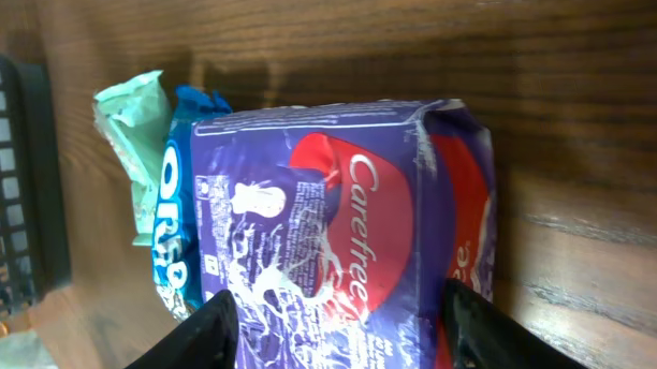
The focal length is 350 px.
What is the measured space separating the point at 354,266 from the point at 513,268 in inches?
2.67

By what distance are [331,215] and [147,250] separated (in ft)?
0.939

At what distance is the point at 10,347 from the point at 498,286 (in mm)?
1094

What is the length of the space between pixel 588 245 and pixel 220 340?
11.3 cm

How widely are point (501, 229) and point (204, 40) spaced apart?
0.665 feet

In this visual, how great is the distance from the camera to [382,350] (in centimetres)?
9.1

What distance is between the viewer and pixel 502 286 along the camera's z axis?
129mm

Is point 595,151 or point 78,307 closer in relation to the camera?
point 595,151

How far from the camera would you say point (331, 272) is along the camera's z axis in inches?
3.93

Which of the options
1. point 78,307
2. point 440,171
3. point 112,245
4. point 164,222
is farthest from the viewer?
point 78,307

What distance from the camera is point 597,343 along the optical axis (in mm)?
112

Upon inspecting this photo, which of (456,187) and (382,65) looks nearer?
(456,187)

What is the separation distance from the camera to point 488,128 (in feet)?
0.405

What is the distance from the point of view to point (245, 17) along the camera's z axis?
195 millimetres

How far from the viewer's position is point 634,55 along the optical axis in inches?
3.81

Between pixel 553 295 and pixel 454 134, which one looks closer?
pixel 454 134

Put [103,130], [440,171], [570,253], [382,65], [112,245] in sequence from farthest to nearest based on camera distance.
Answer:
[112,245] → [103,130] → [382,65] → [570,253] → [440,171]

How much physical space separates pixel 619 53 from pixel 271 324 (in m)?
0.135

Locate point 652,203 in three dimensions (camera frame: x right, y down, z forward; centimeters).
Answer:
(9.3, 0.5, 9.9)

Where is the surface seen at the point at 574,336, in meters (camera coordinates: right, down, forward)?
(0.083, 0.051, 0.116)

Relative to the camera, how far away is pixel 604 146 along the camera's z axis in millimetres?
104

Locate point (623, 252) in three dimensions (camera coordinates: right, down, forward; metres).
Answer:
(0.090, 0.021, 0.105)

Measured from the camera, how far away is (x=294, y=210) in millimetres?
108
